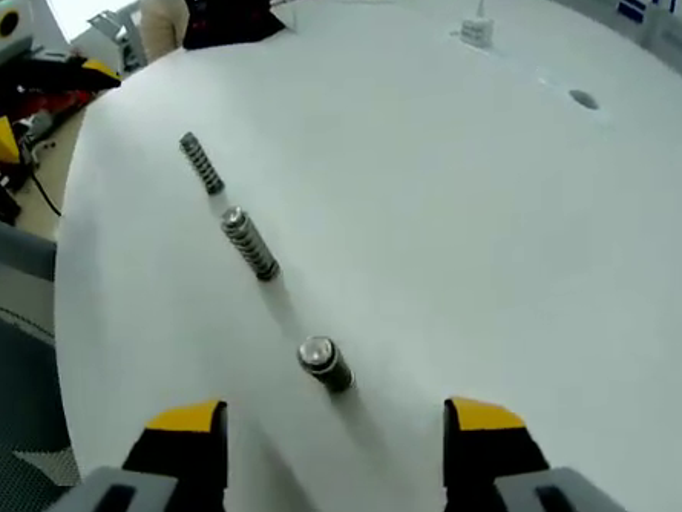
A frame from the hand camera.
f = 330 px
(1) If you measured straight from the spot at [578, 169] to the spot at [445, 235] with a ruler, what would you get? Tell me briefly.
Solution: Approximately 5.8 in.
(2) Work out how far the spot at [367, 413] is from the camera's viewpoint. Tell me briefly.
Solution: Estimated at 5.9 in.
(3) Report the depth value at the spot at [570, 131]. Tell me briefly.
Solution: Close to 9.4 in.
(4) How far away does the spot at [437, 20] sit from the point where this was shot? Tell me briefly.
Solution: I'd estimate 16.2 in.
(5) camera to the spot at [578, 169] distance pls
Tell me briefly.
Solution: Depth: 8.4 in.
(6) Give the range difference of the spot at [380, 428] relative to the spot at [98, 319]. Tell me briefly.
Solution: Something like -2.2 in.
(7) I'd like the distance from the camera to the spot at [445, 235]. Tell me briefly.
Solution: The camera is 7.8 in from the spot at [445, 235].
